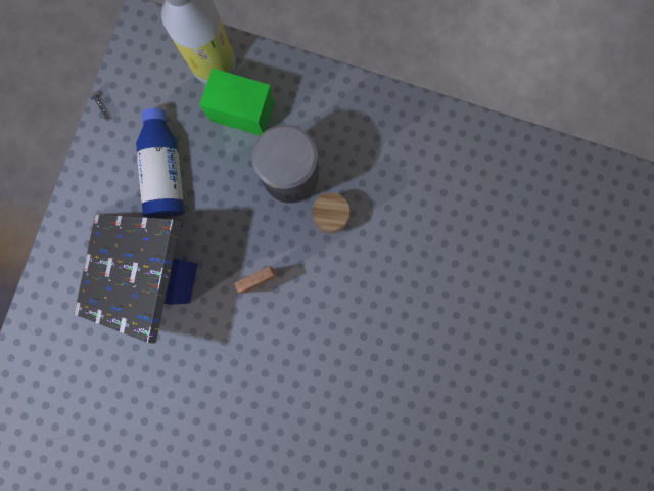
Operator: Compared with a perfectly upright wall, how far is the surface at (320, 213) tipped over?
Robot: 90°.
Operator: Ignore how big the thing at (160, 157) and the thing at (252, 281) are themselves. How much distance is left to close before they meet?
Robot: 11.5 centimetres.
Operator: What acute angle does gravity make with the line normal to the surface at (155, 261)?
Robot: 43°.
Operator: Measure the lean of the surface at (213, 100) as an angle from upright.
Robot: 90°.
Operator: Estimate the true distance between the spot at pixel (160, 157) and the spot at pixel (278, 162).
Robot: 16.4 centimetres.
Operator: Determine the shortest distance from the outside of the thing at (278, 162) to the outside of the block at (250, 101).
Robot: 2.7 centimetres.
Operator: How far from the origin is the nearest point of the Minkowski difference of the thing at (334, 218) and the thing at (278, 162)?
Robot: 1.5 centimetres.
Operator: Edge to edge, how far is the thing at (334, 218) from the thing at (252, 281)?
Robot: 7.7 centimetres.
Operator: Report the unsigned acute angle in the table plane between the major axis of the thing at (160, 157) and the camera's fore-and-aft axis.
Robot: 6°.
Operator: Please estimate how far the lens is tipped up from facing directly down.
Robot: 5°.
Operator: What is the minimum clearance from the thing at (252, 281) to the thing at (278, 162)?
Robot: 8.6 centimetres.
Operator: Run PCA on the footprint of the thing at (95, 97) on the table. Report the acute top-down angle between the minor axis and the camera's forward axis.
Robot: 60°.
